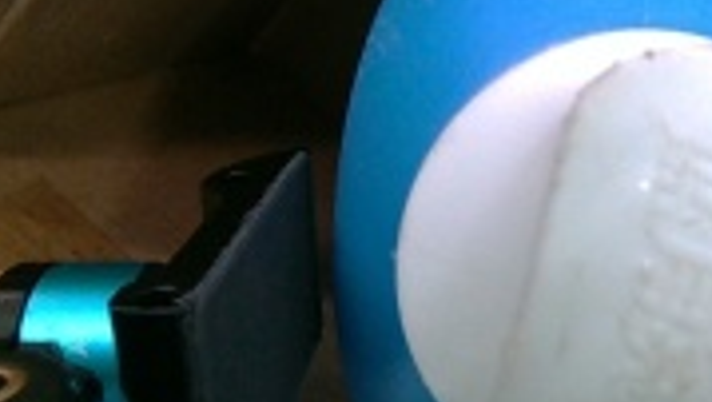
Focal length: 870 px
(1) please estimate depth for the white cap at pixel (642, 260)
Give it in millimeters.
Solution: It's about 64 millimeters away.
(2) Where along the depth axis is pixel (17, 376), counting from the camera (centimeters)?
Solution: Somewhere near 7.2 centimeters.
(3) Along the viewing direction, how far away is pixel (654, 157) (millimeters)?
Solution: Approximately 62 millimeters.
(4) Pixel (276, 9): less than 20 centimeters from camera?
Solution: Nope.
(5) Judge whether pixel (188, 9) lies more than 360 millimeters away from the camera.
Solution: Nope.
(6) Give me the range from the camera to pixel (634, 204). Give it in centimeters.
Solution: Depth: 6.3 centimeters.
